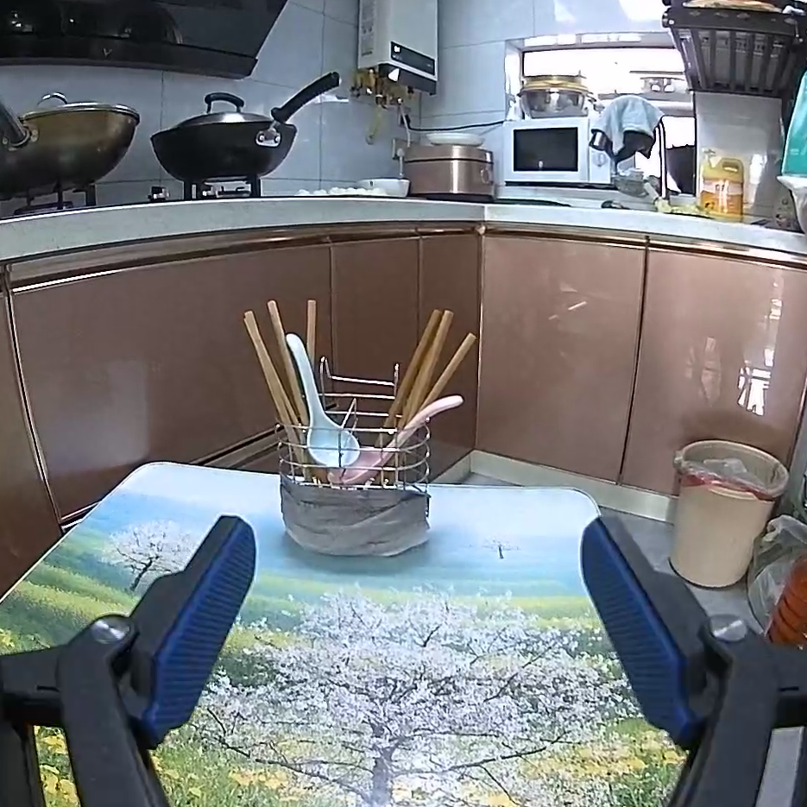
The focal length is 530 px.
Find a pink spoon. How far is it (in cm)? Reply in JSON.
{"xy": [371, 459], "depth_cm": 47.5}
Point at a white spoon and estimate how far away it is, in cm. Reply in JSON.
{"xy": [332, 444], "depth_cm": 47.8}
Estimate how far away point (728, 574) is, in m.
0.982
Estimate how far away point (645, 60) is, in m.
1.535
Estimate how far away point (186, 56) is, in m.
1.021
